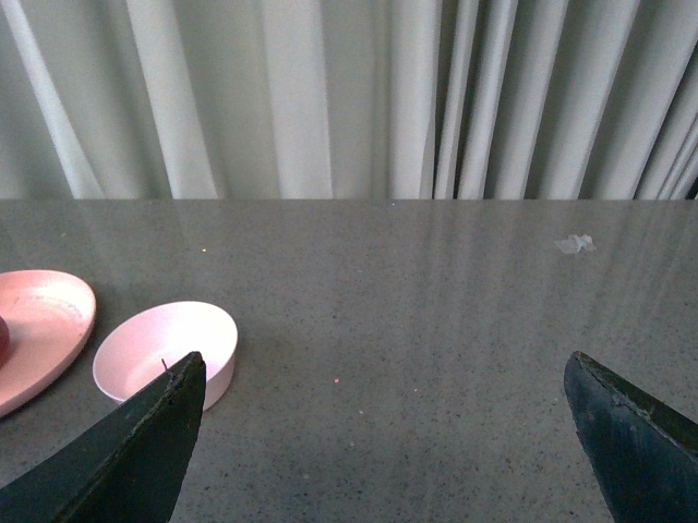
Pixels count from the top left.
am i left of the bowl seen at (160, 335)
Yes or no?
No
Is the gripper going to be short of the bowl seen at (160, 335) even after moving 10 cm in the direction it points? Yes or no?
Yes
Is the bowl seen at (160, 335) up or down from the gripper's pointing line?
Down
